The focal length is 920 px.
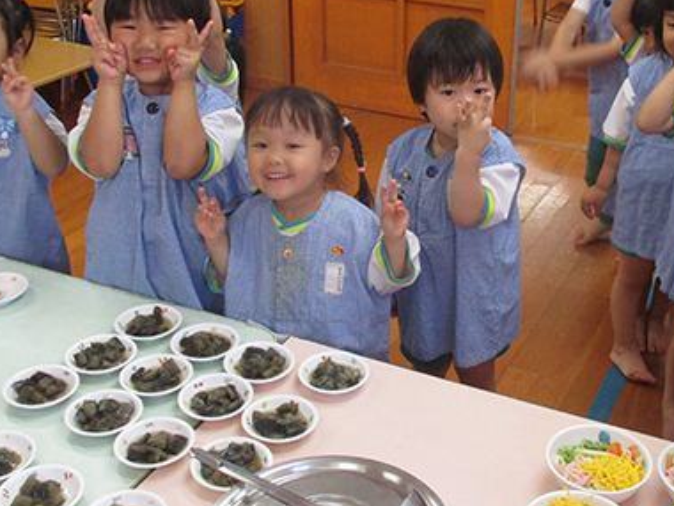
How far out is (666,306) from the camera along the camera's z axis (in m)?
2.92

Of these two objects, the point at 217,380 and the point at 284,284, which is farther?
the point at 284,284

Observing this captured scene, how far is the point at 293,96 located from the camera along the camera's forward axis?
5.50 ft

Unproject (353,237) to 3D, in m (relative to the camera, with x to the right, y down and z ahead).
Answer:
(0.03, -0.03, 1.73)

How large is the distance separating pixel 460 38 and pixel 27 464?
3.52ft

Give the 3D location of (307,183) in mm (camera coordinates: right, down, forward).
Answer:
(-53, -128, 1698)

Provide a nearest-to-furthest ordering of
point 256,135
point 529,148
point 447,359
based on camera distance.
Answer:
point 256,135, point 447,359, point 529,148

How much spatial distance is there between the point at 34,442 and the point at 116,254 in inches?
27.8

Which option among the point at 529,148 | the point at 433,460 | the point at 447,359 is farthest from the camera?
the point at 529,148

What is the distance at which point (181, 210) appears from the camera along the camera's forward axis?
198 centimetres

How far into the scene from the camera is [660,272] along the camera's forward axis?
7.33ft

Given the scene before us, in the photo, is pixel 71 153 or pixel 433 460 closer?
pixel 433 460

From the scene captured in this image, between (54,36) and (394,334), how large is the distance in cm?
268

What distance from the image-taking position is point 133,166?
1.95 metres

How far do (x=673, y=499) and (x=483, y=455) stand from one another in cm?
26

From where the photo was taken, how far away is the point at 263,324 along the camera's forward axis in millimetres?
1757

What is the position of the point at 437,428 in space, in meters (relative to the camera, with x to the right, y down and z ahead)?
(0.15, 0.26, 1.34)

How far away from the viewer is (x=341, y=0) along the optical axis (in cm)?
456

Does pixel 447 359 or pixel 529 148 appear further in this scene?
pixel 529 148

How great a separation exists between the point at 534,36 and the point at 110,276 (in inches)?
168

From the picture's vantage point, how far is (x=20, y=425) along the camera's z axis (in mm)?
1394

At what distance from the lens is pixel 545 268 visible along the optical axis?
3279 mm

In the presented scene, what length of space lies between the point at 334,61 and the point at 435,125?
296cm
